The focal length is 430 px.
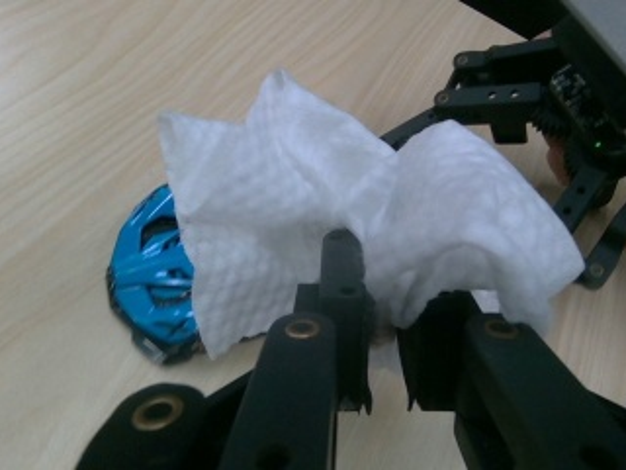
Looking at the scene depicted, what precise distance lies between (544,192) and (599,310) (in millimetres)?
76

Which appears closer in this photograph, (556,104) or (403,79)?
(556,104)

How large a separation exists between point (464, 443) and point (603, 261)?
4.84 inches

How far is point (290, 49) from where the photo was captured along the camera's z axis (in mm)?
268

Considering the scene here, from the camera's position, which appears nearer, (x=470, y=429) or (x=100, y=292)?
(x=470, y=429)

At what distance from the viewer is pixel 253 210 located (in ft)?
0.328

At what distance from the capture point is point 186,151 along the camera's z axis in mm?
106

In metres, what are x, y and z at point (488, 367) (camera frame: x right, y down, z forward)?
(0.025, 0.019, 0.060)

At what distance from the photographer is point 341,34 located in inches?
11.35

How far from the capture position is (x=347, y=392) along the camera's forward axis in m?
0.076

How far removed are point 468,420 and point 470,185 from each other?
4.2 centimetres

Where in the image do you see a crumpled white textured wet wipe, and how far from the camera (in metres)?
(353,208), 0.096 metres

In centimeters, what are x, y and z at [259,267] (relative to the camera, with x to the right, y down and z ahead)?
(-1.3, 0.8, 10.4)

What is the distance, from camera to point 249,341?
0.561 ft

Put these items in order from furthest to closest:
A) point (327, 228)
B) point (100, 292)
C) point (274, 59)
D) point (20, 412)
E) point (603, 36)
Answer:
point (274, 59) > point (100, 292) > point (20, 412) > point (603, 36) > point (327, 228)

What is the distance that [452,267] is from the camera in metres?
0.076

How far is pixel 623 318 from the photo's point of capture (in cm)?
21.5

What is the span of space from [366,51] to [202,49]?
10.7cm
